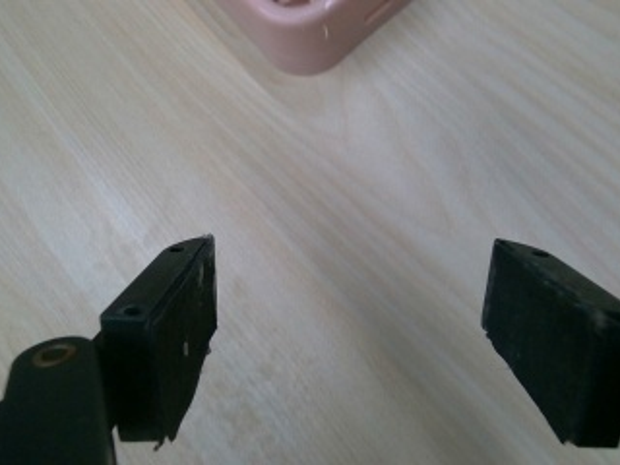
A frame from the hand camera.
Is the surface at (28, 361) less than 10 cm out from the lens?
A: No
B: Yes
B
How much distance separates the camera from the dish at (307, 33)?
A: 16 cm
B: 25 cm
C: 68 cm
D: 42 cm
A
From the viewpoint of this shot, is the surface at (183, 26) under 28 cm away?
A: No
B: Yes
B
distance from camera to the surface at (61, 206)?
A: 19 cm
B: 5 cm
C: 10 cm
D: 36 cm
A
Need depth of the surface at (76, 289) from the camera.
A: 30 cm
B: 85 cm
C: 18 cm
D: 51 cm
C
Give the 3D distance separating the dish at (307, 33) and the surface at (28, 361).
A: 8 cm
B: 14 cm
B
